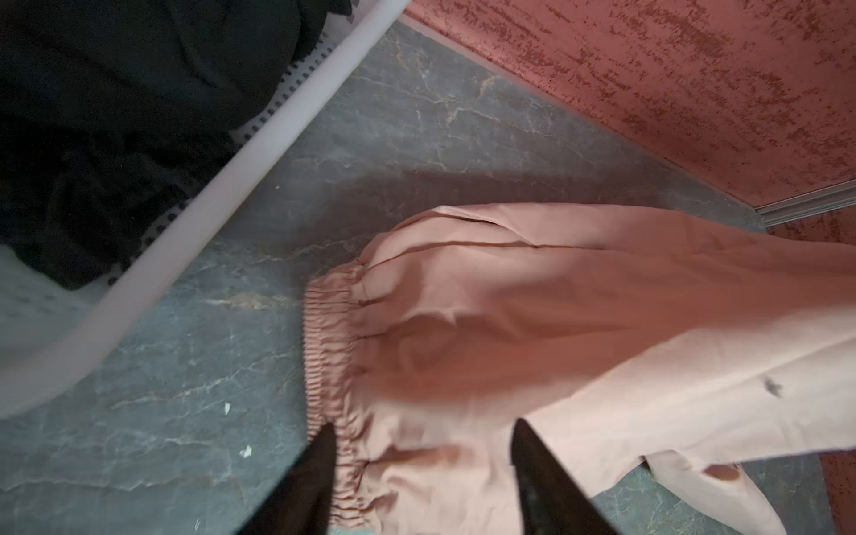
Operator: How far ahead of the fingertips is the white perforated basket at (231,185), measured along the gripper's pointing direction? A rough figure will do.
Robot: 7 centimeters
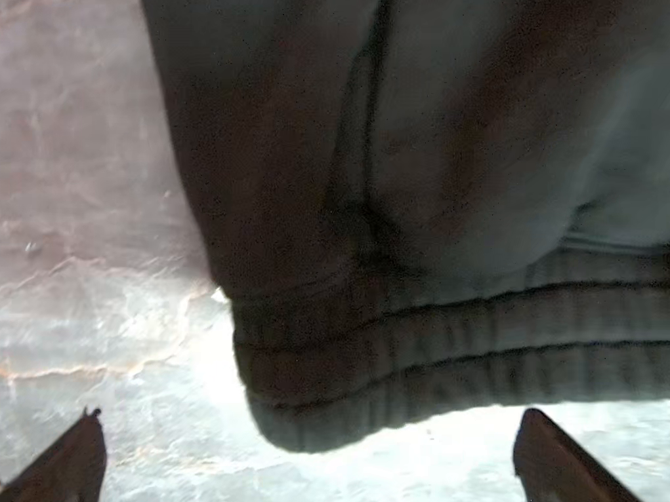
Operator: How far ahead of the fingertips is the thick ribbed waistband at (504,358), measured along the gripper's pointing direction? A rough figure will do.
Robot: 3 centimeters
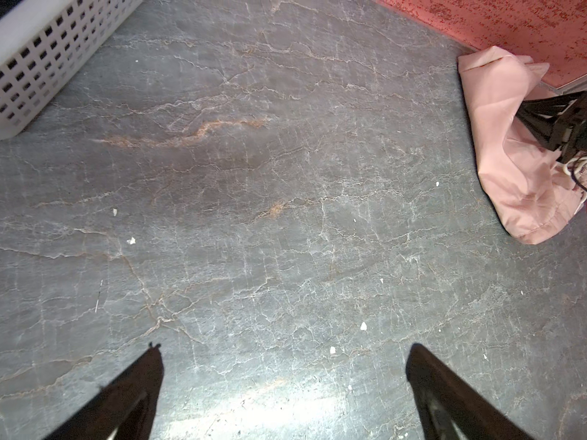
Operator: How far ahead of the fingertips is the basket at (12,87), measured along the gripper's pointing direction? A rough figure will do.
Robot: 13 centimeters
